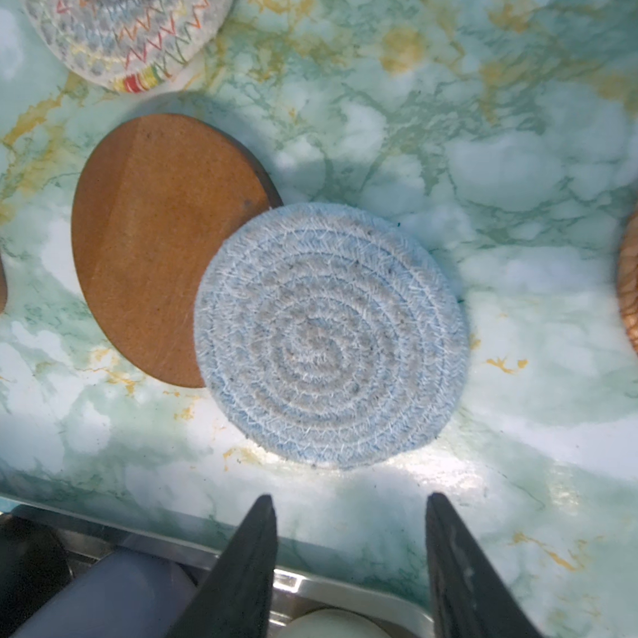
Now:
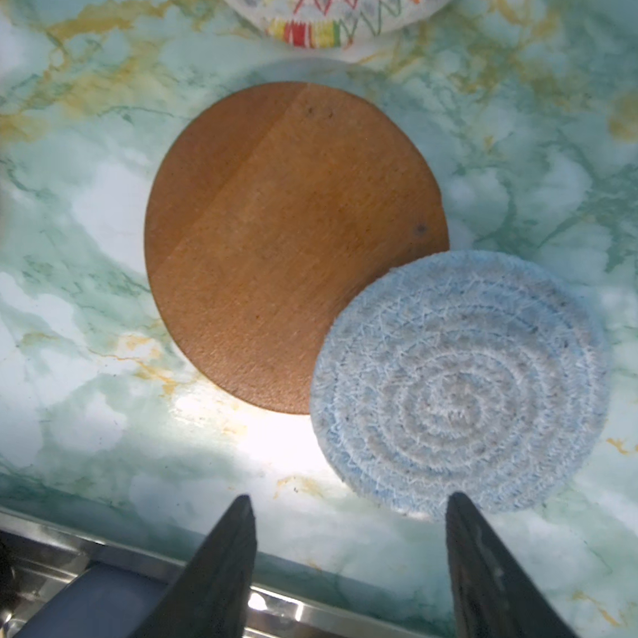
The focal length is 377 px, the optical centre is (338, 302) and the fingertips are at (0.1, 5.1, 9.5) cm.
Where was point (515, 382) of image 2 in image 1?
[361, 317]
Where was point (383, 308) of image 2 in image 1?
[226, 275]
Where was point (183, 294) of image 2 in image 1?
[108, 304]
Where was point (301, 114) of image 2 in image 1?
[143, 140]
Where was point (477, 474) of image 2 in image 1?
[363, 415]
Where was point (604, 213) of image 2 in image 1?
[405, 142]
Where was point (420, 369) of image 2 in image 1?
[274, 322]
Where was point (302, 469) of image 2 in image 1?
[237, 440]
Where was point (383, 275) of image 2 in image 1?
[219, 248]
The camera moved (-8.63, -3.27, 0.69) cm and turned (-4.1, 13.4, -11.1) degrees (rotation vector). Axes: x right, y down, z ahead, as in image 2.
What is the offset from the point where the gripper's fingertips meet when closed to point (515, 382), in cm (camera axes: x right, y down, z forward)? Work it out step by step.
Match in image 1: (361, 317)
Lens distortion: small
Corrected for the turn = (361, 317) rotated by (4.1, -13.4, 11.1) degrees = (272, 286)
Parallax in x = 272 - 515 = -243 px
Pixels from centre = 272 - 338 = -66 px
Depth = (focal length * move right - pixels from centre * move ahead) / parallax = (377 * (-8.63) - (-66) * 0.69) / (-243) = (-3253.51 - (-45.54)) / (-243) = -3207.97 / (-243) = 13.2 cm
Right of the camera ~ 6.2 cm
Down from the camera ~ 2.6 cm
From the fingertips = (right, down, depth) - fingertips = (6.2, 2.6, 13.2) - (0.1, 5.1, 9.5) = (6.1, -2.5, 3.7) cm
Between the fingers? no
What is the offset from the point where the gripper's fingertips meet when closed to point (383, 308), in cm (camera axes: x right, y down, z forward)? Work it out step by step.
Match in image 1: (226, 275)
Lens distortion: small
Corrected for the turn = (226, 275) rotated by (4.1, -13.4, 11.1) degrees = (131, 211)
Parallax in x = 131 - 383 = -252 px
Pixels from centre = 131 - 338 = -207 px
Depth = (focal length * move right - pixels from centre * move ahead) / parallax = (377 * (-8.63) - (-207) * 0.69) / (-252) = (-3253.51 - (-142.83)) / (-252) = -3110.68 / (-252) = 12.3 cm
Right of the camera = (x - centre x) * depth / focal length = (383 - 338) * 12.3 / 377 = 1.5 cm
Down from the camera = (y - centre y) * depth / focal length = (308 - 302) * 12.3 / 377 = 0.2 cm
From the fingertips = (right, down, depth) - fingertips = (1.5, 0.2, 12.3) - (0.1, 5.1, 9.5) = (1.4, -4.9, 2.8) cm
Between the fingers? no
